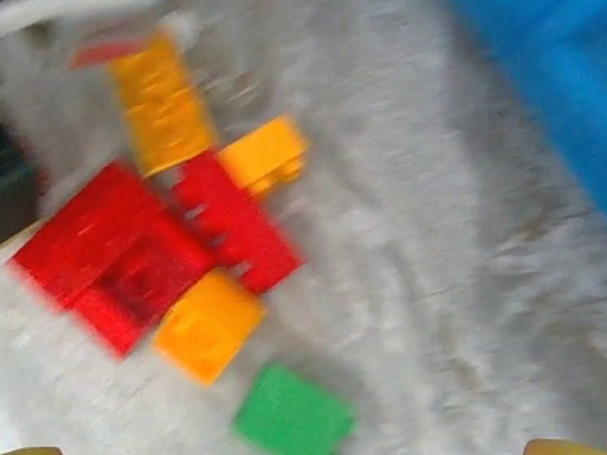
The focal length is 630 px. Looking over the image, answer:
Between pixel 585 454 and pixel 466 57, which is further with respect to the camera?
pixel 466 57

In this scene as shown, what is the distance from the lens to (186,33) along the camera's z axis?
12.20 inches

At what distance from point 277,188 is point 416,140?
0.241 feet

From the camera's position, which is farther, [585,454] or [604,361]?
[604,361]

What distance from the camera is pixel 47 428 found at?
0.268 meters

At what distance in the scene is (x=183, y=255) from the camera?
10.62 inches

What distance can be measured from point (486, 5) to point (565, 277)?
0.134 meters

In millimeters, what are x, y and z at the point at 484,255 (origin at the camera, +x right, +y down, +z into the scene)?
(87, 13, 305)

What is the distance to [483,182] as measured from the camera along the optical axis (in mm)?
312

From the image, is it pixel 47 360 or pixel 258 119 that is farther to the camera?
pixel 258 119

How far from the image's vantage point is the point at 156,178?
295 millimetres

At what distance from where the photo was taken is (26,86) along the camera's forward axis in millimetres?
296

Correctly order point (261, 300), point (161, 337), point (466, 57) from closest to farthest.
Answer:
point (161, 337)
point (261, 300)
point (466, 57)

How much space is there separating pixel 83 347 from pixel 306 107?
153 millimetres

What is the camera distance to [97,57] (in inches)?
8.91

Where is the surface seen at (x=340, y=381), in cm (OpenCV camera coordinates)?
(1.7, 7.0, 28.6)

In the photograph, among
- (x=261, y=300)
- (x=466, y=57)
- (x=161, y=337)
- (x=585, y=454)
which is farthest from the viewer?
(x=466, y=57)

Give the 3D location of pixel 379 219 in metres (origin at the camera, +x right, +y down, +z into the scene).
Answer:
(0.036, -0.004, 0.303)

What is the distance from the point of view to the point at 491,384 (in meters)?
0.294

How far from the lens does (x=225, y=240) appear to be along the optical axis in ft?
0.867

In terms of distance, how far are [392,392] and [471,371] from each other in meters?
0.039

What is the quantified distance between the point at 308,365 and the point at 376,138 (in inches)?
4.47

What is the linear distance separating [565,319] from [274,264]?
147 millimetres
